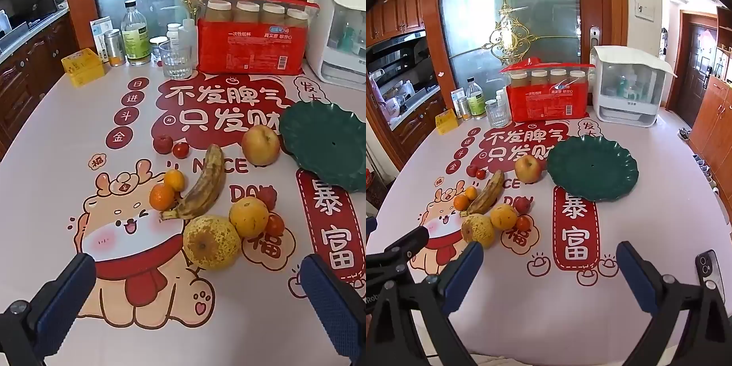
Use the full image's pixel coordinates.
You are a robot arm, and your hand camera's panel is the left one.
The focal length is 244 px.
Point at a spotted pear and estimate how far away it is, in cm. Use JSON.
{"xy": [212, 243], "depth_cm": 27.4}
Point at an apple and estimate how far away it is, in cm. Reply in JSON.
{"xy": [261, 144], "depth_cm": 36.5}
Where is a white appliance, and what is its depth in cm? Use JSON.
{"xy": [351, 37], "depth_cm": 45.1}
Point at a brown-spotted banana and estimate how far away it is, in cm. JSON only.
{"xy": [201, 186], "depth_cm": 34.5}
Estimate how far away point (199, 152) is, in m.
0.43
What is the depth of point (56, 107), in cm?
54.6
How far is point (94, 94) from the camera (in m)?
0.56
